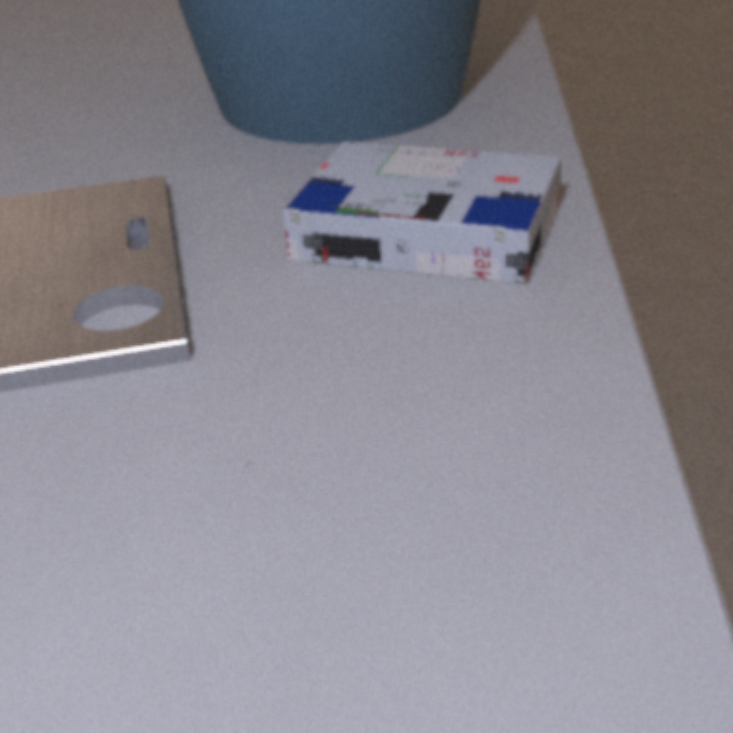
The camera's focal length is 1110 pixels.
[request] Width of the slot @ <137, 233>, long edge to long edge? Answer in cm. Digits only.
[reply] 1
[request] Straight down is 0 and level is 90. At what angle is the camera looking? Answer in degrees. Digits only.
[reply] 57
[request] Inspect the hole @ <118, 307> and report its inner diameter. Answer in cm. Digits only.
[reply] 4
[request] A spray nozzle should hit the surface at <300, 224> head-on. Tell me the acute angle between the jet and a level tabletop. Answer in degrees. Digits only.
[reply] 0
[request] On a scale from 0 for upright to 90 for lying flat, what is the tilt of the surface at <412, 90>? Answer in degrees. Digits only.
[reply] 13
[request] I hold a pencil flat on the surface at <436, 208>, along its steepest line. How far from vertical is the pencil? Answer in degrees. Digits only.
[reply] 90
